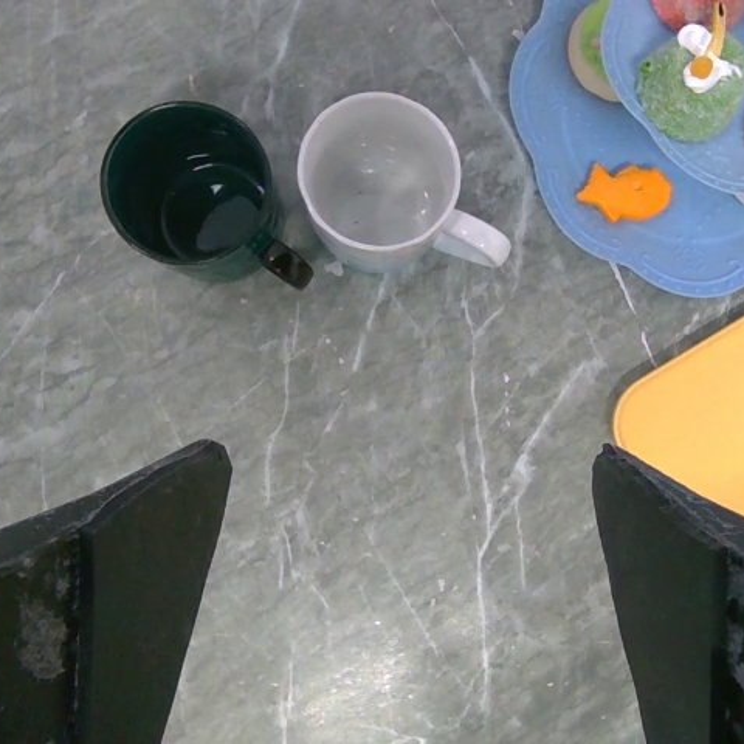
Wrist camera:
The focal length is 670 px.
The fingertips would come level with the white mug @ (378, 154) after a forward move of 29.2 cm.
Judging by eye, the dark green mug @ (191, 202) is 43.1 cm from the camera.
In the photo, the dark green mug @ (191, 202) is found to the left of the gripper.
Compared with the fingertips, the white mug @ (378, 154) sits off to the side by 3.1 cm to the left.
